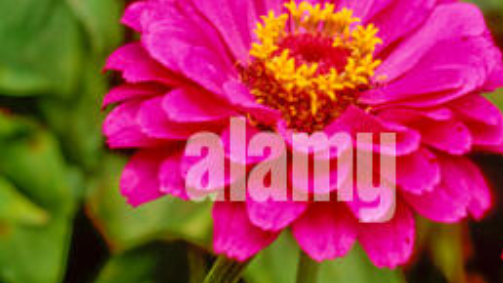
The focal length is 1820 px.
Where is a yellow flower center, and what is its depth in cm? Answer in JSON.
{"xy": [310, 63], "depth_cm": 45.7}
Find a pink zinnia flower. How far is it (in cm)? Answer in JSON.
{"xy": [309, 79], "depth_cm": 44.9}
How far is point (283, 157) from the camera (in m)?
0.409
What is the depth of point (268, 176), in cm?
40.5
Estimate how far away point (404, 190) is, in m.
0.409
